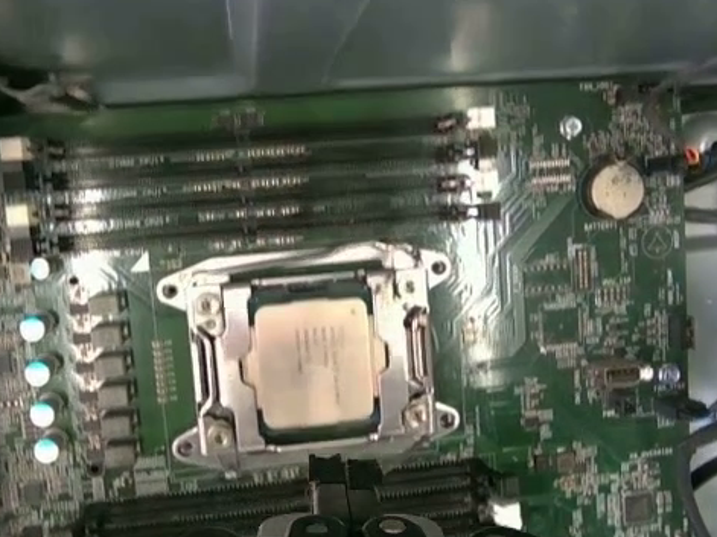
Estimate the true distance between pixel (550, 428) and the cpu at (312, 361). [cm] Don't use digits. ten centimetres
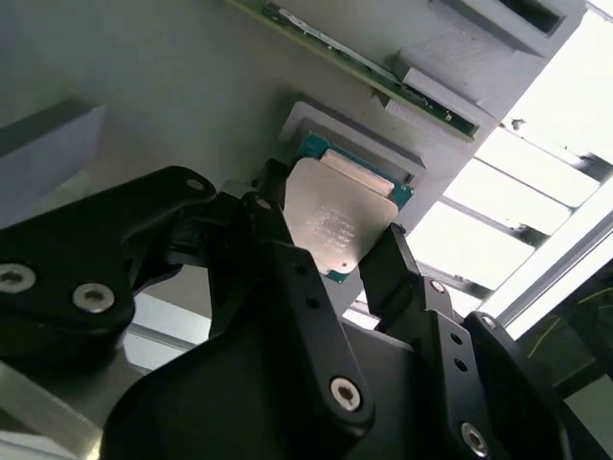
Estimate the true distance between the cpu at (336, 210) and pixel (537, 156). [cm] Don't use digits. nine centimetres
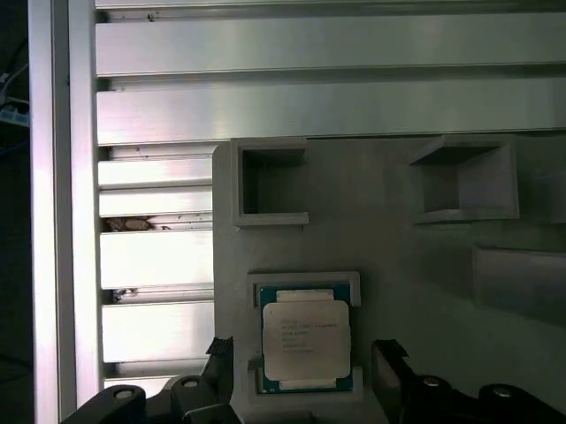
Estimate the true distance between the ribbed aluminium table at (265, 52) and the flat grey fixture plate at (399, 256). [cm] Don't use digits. fourteen centimetres
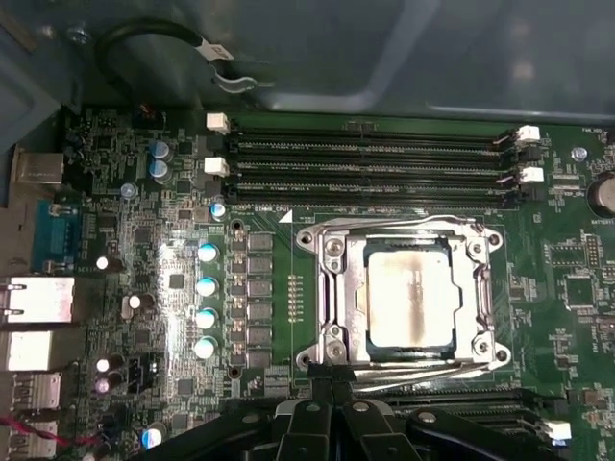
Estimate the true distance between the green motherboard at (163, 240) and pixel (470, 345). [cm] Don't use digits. fifteen centimetres
